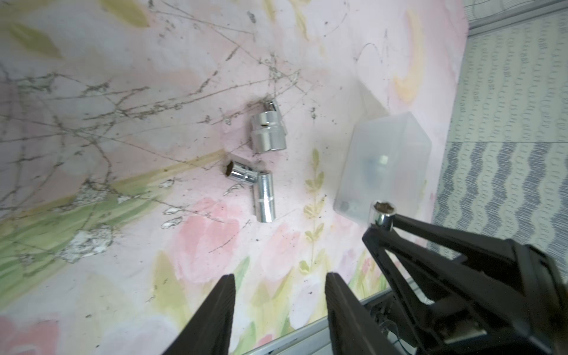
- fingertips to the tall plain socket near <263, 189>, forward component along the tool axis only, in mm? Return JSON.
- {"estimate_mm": 101}
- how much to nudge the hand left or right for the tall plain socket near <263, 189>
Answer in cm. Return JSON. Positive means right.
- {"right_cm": -1.6}
